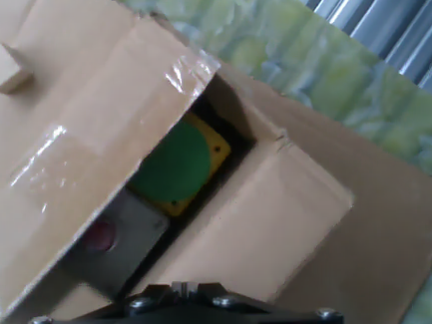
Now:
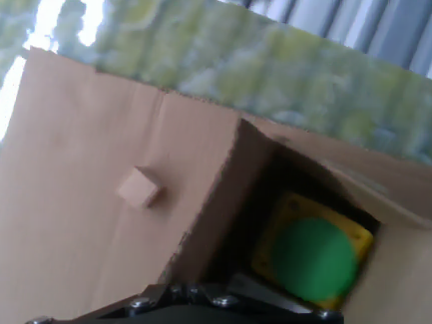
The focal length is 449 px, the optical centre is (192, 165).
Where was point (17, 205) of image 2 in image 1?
out of view
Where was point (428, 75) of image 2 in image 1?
[330, 20]
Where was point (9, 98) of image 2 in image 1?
out of view
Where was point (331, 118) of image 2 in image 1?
[226, 40]
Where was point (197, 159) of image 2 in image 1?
[76, 52]
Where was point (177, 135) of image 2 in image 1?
[59, 20]
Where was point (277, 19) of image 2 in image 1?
out of view
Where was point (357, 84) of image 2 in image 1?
[259, 10]
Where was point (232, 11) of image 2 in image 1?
out of view
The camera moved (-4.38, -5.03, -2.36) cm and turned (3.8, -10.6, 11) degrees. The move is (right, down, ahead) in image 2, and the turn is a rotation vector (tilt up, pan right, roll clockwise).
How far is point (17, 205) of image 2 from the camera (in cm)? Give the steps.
Match in image 1: out of view, so can't triangulate
Depth by eye ≈ 45.1 cm
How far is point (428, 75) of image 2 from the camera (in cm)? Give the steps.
Match in image 1: (330, 20)
Lens distortion: small
Without the rotation = (330, 20) rotated by (-3.8, 10.6, -11) degrees = (393, 10)
Parallax in y = 10 − 75 = -65 px
Pixels from centre = 10 − 165 = -155 px
Depth = (focal length × move down − pixels from centre × move ahead) ÷ parallax = (449 × (-5.03) − (-155) × (-2.36)) ÷ (-65) = (-2258.47 − 365.8) ÷ (-65) = -2624.27 ÷ (-65) = 40.4 cm
